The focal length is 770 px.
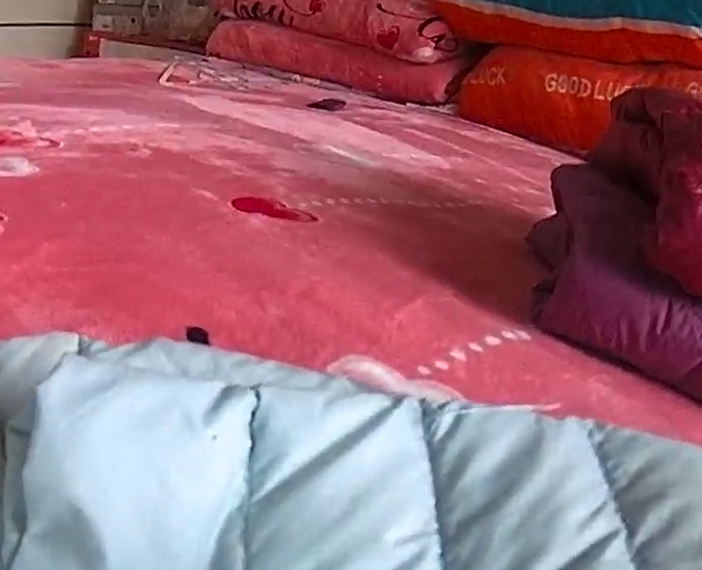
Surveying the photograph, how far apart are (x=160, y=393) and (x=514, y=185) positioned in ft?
2.28

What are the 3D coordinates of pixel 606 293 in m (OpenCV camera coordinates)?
(0.121, 0.000, 0.354)

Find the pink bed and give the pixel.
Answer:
(179,219)

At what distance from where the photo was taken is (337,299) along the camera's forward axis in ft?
1.16

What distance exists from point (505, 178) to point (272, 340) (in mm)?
580

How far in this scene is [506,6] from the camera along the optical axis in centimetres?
122.6

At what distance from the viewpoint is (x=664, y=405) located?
1.099ft

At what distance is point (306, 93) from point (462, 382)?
100.8cm

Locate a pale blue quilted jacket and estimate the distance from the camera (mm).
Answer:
(386, 515), 148 mm

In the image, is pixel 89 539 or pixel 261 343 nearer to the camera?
pixel 89 539

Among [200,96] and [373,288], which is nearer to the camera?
[373,288]

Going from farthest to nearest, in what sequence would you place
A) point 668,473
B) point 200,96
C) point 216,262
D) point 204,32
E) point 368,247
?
1. point 204,32
2. point 200,96
3. point 368,247
4. point 216,262
5. point 668,473

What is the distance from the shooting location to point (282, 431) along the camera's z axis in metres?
0.16

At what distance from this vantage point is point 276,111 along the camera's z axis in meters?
0.92

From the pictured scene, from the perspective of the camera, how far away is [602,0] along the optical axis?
3.611 feet

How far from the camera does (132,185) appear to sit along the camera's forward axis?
47.1 cm

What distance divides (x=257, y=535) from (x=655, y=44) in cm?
112.5

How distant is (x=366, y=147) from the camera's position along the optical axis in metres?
0.78

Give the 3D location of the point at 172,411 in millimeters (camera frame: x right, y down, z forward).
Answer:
(-37, 25, 154)
